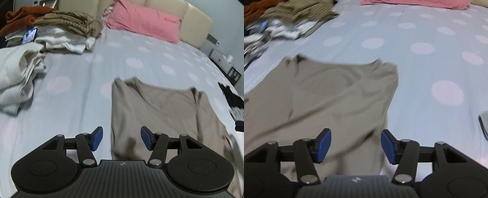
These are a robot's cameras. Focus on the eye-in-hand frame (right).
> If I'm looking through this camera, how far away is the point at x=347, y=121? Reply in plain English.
I'd estimate 265 mm.
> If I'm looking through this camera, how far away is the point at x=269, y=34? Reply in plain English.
I'd estimate 633 mm.
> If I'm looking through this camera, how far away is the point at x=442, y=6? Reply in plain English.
I'd estimate 722 mm.
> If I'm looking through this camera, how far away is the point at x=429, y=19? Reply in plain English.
I'd estimate 573 mm.
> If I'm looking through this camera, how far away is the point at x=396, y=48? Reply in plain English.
I'd estimate 420 mm.
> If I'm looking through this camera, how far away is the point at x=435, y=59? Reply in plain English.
I'd estimate 361 mm.
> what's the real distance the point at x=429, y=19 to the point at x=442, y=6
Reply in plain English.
The distance is about 300 mm.
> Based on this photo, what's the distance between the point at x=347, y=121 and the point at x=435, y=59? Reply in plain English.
263 mm
